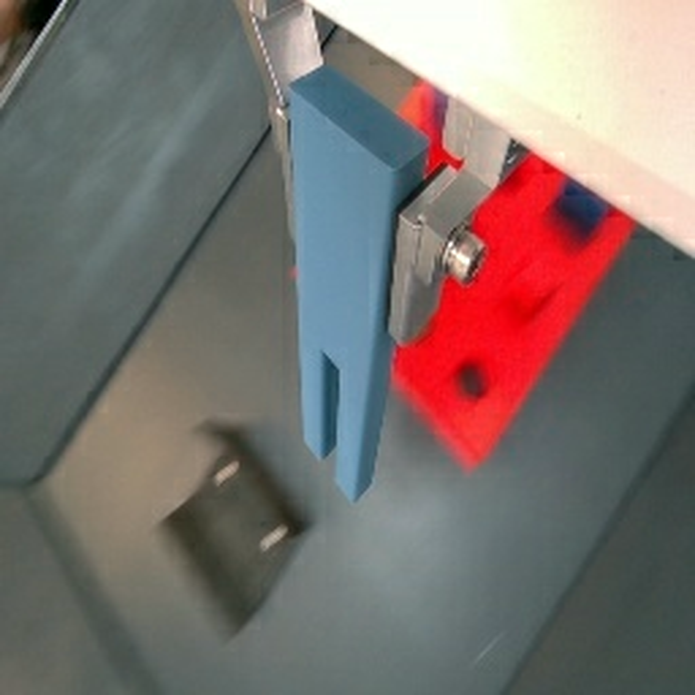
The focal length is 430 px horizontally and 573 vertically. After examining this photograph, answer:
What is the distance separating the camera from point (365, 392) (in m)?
0.164

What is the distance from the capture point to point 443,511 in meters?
0.419

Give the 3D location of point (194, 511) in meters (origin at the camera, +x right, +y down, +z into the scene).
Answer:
(-0.161, 0.137, 0.468)

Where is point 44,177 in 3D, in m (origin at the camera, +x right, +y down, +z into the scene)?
(-0.325, -0.140, 0.463)

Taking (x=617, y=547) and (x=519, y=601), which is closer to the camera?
(x=617, y=547)

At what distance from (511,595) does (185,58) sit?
55.0 centimetres

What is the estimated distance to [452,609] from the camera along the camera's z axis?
1.324 ft

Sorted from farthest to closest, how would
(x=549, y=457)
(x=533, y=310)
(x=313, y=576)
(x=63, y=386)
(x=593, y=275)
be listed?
(x=63, y=386)
(x=313, y=576)
(x=549, y=457)
(x=593, y=275)
(x=533, y=310)

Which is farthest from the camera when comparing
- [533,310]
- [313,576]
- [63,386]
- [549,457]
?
[63,386]

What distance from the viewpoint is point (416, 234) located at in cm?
10.8

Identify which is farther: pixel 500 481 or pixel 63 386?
pixel 63 386

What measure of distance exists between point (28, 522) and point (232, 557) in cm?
27.0

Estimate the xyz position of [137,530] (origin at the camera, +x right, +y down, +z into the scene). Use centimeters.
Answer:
(-23.7, 16.1, 49.2)

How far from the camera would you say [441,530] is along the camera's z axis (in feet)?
1.367

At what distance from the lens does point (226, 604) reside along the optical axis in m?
0.426

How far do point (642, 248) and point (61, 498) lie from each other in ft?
2.258

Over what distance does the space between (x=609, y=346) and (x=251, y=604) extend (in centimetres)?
40.6

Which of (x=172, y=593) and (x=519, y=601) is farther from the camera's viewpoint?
(x=172, y=593)

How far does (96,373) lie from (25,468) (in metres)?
0.126

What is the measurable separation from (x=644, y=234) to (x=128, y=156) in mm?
555

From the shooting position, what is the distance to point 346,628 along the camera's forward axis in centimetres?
42.3

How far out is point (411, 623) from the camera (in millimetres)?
410

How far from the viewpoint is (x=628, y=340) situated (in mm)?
404
